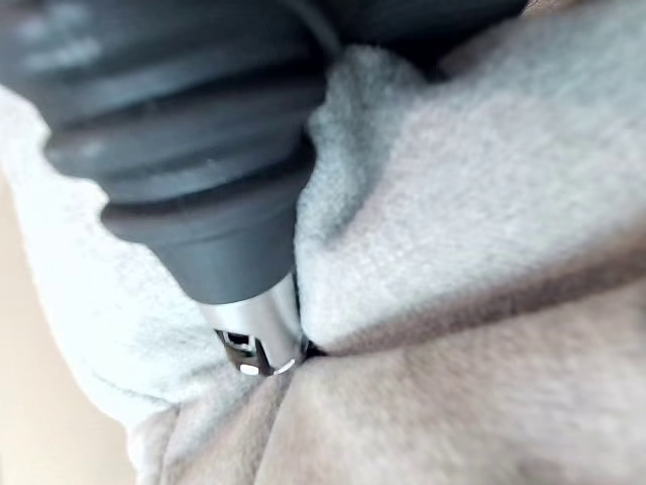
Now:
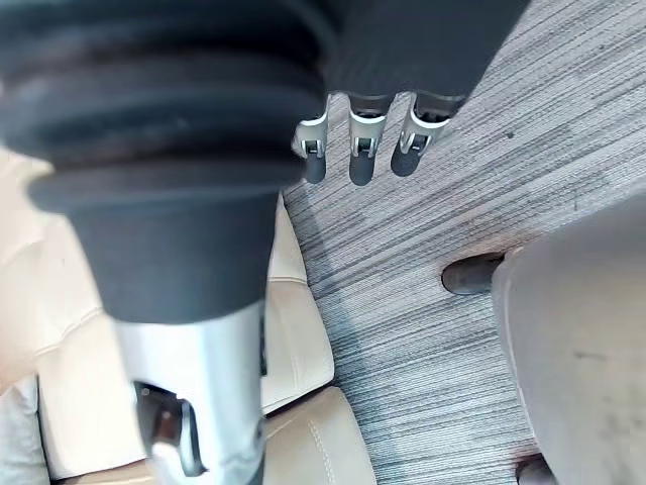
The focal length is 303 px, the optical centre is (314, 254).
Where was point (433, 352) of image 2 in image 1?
out of view
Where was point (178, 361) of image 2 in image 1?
moved
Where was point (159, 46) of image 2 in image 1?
on the gripper
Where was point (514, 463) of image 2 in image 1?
out of view
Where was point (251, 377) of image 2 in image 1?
on the gripper
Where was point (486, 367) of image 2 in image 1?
out of view
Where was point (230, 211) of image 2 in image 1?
on the gripper
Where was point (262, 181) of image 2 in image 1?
on the gripper
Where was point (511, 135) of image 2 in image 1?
out of view
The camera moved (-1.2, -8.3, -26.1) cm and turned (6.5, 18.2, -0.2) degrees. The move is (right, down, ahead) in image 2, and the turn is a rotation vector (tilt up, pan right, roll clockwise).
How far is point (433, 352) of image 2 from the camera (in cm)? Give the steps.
Same point in image 1: out of view, so can't triangulate
Depth ≈ 57.0 cm
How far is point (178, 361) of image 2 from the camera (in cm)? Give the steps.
Same point in image 1: it moved, so can't triangulate
Depth ≈ 5.3 cm
